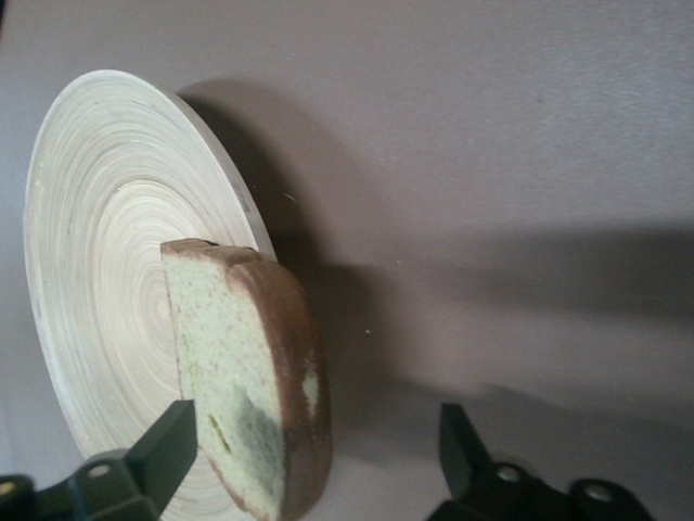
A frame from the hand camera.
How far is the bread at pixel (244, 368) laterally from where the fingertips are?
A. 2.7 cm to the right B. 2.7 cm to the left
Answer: B
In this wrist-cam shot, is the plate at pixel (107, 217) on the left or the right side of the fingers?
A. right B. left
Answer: B
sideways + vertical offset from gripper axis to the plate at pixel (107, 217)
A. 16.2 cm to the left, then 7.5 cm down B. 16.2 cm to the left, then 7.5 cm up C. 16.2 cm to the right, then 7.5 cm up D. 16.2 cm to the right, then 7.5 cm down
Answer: B
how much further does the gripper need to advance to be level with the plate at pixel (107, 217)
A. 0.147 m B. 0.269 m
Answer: A
